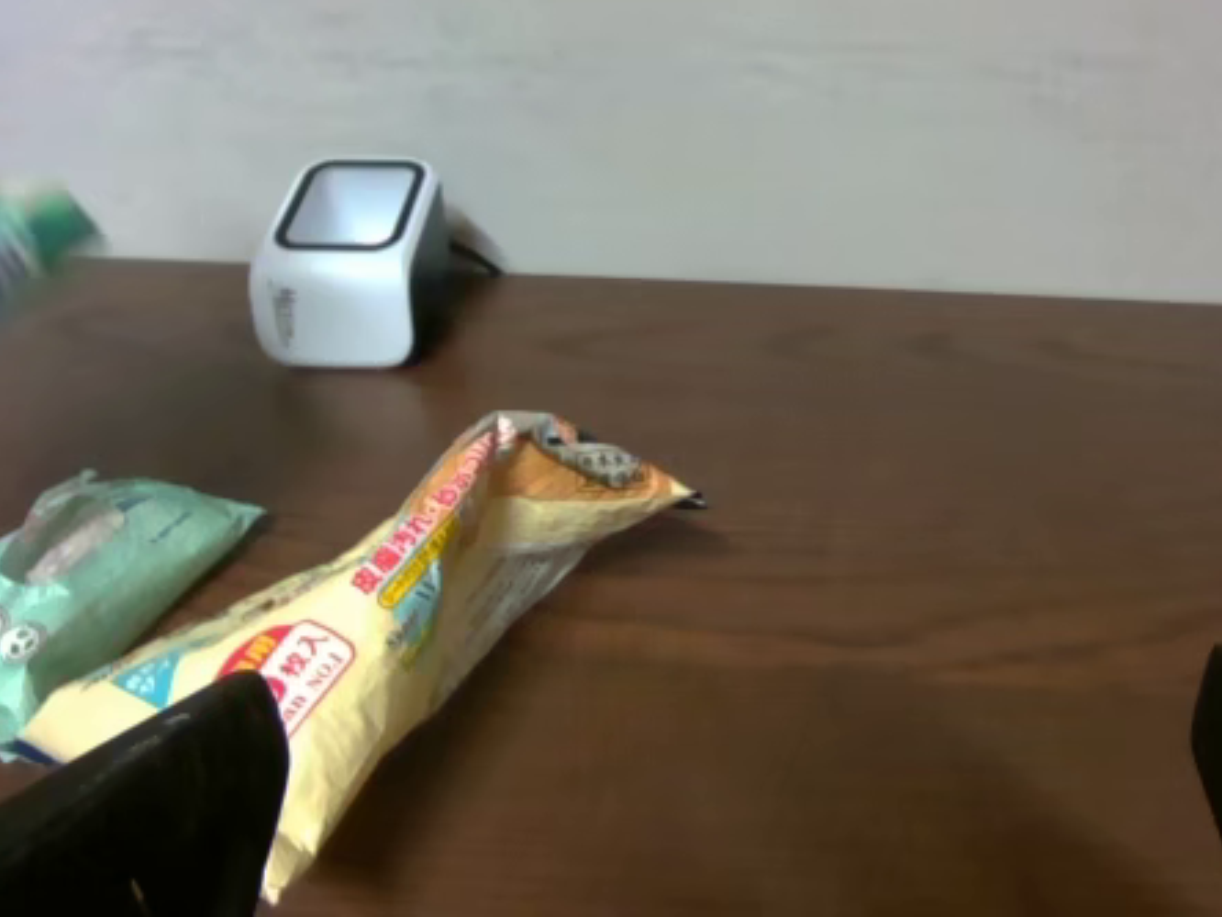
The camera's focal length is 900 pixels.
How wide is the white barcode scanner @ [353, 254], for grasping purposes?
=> 106 millimeters.
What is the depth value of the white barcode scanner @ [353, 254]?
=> 475 millimeters.
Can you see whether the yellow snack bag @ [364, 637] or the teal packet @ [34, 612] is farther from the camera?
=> The teal packet.
